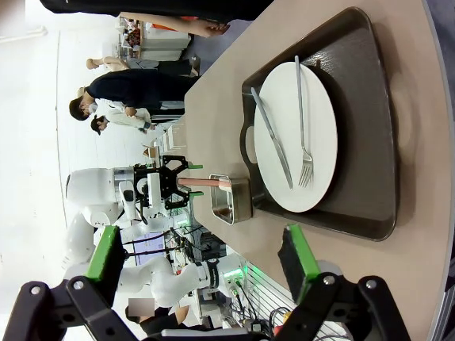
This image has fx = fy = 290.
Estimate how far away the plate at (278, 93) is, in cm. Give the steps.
Real size ≈ 23.2 cm
Opposite edges: (296, 77), (296, 212)
Size in pixels = 212 - 77 = 135 px
Depth = focal length · real size / size in pixels = 290 · 23.2 / 135 = 49.8 cm
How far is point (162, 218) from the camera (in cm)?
235.1
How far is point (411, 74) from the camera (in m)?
0.260
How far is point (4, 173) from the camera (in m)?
3.436
